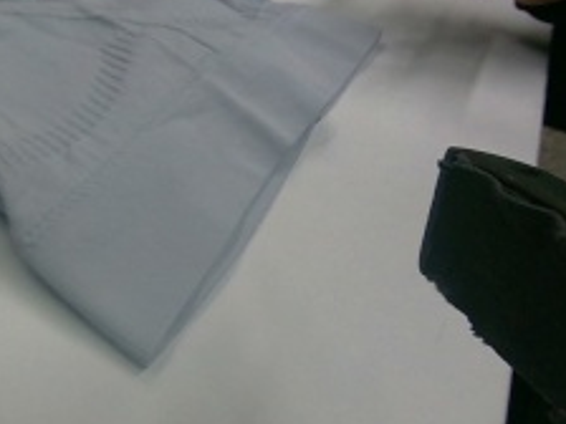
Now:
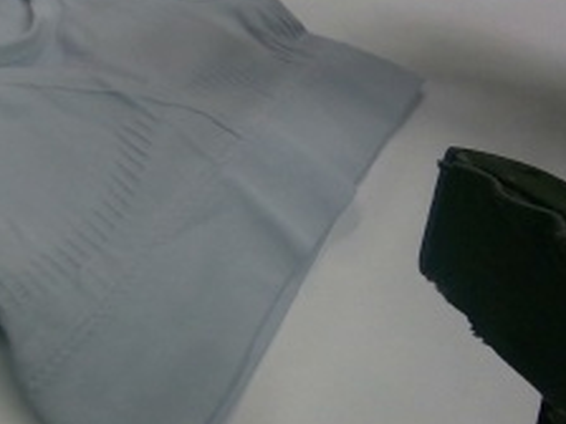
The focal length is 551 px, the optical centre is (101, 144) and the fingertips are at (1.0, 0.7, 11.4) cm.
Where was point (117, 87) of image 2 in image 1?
[98, 12]
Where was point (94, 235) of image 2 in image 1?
[83, 122]
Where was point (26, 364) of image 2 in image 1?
[20, 221]
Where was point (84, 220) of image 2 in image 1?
[72, 111]
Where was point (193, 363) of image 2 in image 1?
[187, 232]
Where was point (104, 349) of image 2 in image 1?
[98, 210]
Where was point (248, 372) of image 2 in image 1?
[241, 244]
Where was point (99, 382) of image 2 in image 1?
[94, 239]
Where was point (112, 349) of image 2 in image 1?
[105, 211]
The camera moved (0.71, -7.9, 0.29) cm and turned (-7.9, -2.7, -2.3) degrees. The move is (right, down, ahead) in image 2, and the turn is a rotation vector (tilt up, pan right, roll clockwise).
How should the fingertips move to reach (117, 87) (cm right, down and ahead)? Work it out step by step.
Same point in image 1: (98, 12)
Lens distortion: small
With the camera's turn undone = (98, 12) rotated by (7.9, 2.7, 2.3) degrees = (132, -71)
Shift in y = -71 - 87 = -158 px
Pixels from centre = -71 - 144 = -215 px
Depth = (focal length * move down - pixels from centre * move ahead) / shift = (551 * (-7.9) - (-215) * 0.29) / (-158) = (-4352.9 - (-62.35)) / (-158) = -4290.55 / (-158) = 27.2 cm
Right of the camera = (x - centre x) * depth / focal length = (117 - 101) * 27.2 / 551 = 0.8 cm
Down from the camera = (y - centre y) * depth / focal length = (87 - 144) * 27.2 / 551 = -2.8 cm
From the fingertips = (right, down, depth) - fingertips = (0.8, -2.8, 27.2) - (1.0, 0.7, 11.4) = (-0.2, -3.5, 15.8) cm
Would the fingertips close on that exact spot? no
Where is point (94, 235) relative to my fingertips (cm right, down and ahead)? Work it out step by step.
Same point in image 1: (83, 122)
Lens distortion: small
With the camera's turn undone = (83, 122) rotated by (7.9, 2.7, 2.3) degrees = (111, 45)
Shift in y = 45 - 235 = -190 px
Pixels from centre = 45 - 144 = -99 px
Depth = (focal length * move down - pixels from centre * move ahead) / shift = (551 * (-7.9) - (-99) * 0.29) / (-190) = (-4352.9 - (-28.71)) / (-190) = -4324.19 / (-190) = 22.8 cm
Right of the camera = (x - centre x) * depth / focal length = (94 - 101) * 22.8 / 551 = -0.3 cm
Down from the camera = (y - centre y) * depth / focal length = (235 - 144) * 22.8 / 551 = 3.8 cm
From the fingertips = (right, down, depth) - fingertips = (-0.3, 3.8, 22.8) - (1.0, 0.7, 11.4) = (-1.3, 3.1, 11.4) cm
Would the fingertips close on that exact spot? no
